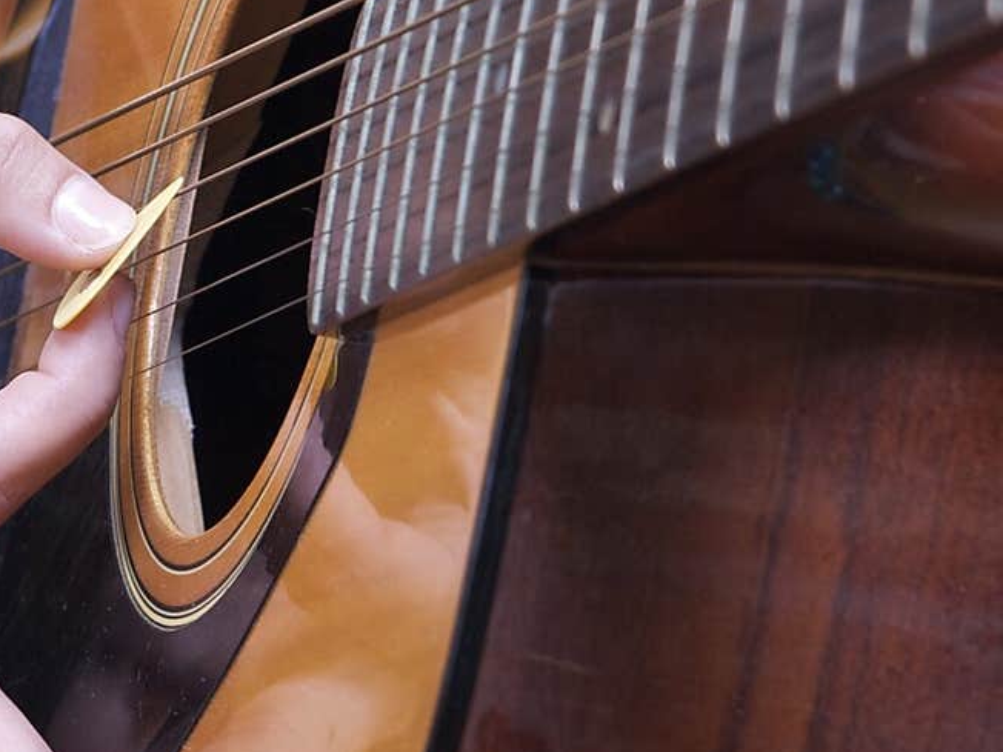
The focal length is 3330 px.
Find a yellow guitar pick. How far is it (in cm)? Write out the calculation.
Pixel: (114, 263)
Edges: (56, 329), (182, 180)
Size in pixels = √((182 − 56)² + (329 − 180)²) = 195 px
Actual size ≈ 2.9 cm
Depth = focal length × actual size / size in pixels = 3330 × 2.9 / 195 = 49.5 cm
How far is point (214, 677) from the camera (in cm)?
48.5
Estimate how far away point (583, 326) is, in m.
0.435
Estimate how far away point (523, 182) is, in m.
0.431
